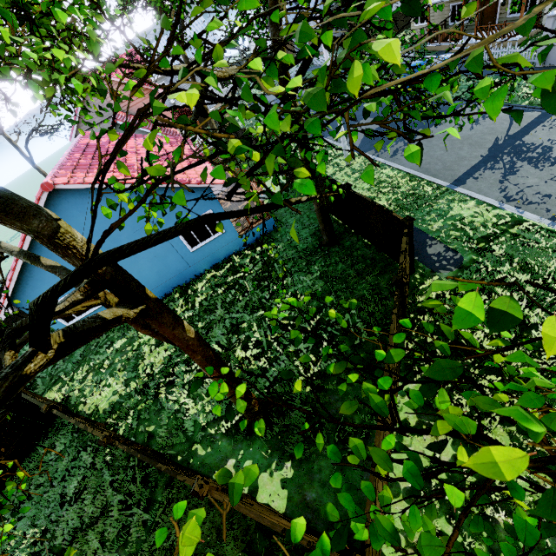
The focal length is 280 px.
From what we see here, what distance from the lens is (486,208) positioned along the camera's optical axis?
36.6ft

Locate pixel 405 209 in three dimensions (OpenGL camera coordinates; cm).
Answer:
(584, 313, -1275)

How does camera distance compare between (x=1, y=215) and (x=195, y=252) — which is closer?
(x=1, y=215)

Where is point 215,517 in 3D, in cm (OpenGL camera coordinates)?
(-166, -630, -732)

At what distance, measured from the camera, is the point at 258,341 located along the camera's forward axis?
1102 cm

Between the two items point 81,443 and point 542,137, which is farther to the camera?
point 542,137

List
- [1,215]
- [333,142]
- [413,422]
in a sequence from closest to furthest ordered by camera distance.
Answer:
1. [1,215]
2. [413,422]
3. [333,142]

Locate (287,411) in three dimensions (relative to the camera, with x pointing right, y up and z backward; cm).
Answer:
(29, -423, -882)

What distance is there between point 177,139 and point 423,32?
1700 centimetres

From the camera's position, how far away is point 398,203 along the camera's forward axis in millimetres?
13148

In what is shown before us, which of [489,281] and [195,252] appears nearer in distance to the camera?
[489,281]

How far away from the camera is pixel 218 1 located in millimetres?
1714

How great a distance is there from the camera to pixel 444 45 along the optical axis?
23.3 m

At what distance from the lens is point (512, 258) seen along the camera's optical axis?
930 cm

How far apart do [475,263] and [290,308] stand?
6815 millimetres

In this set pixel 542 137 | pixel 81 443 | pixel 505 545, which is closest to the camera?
pixel 505 545

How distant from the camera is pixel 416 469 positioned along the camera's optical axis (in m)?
1.15

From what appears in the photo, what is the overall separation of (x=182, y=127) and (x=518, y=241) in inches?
475

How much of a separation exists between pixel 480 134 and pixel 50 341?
19238 millimetres

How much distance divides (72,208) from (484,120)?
20.7 metres

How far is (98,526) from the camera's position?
8.31 meters

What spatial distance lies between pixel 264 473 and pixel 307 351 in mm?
3868

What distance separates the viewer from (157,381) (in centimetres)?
1133
